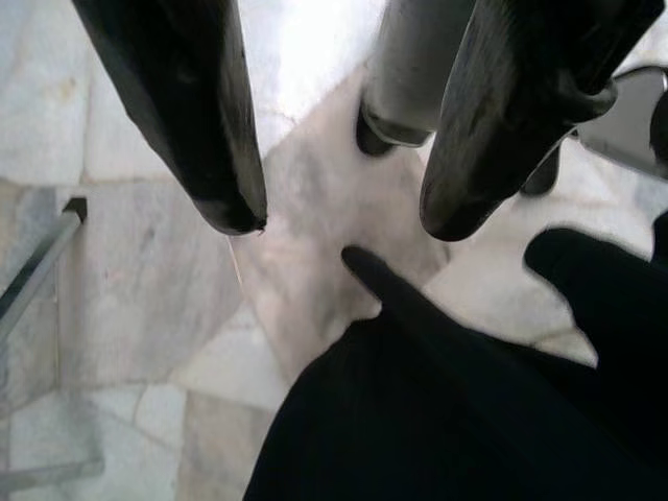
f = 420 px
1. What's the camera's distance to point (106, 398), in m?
roughly 0.66 m
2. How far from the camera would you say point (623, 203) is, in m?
roughly 0.64 m
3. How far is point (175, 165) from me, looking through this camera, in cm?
roughly 7 cm
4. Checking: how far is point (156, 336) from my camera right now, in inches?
roughly 25 in
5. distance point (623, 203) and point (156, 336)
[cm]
roughly 76 cm
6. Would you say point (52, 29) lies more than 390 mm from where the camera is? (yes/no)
yes
